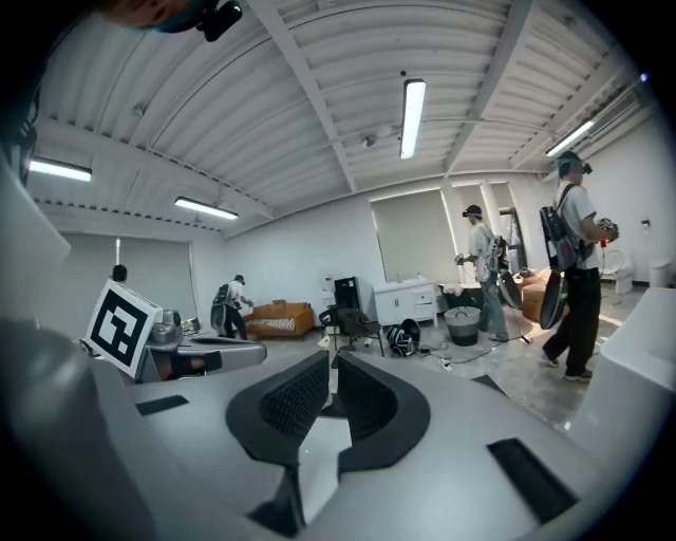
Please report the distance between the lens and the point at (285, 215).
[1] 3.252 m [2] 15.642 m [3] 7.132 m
[1] 3.252 m
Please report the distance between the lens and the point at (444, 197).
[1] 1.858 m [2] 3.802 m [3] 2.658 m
[3] 2.658 m
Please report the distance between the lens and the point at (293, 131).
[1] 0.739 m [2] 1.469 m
[2] 1.469 m
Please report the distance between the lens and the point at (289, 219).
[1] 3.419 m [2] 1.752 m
[1] 3.419 m
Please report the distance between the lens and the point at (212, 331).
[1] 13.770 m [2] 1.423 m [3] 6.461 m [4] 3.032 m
[4] 3.032 m
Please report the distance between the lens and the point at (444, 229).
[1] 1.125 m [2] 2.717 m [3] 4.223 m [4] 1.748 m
[2] 2.717 m
